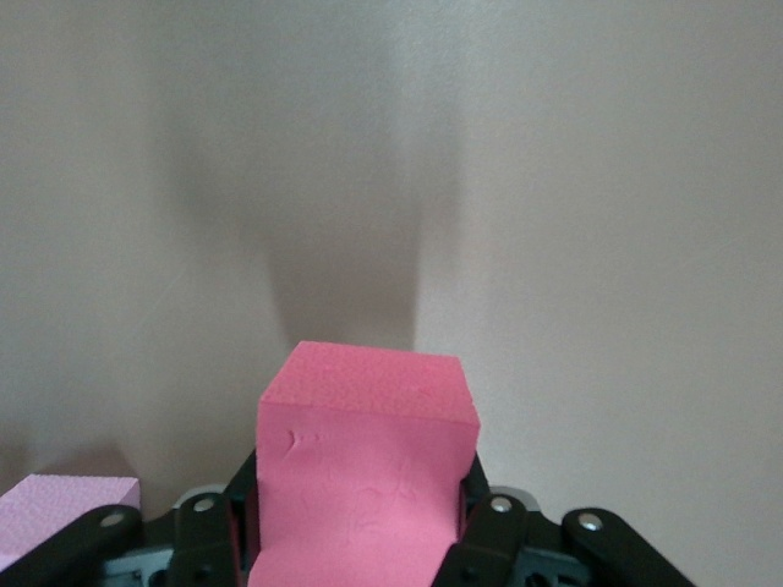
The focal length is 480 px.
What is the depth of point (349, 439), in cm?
12.2
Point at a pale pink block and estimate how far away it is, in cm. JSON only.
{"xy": [368, 431], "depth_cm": 12.2}
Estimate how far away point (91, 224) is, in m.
0.233
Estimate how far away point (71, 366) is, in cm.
24.7
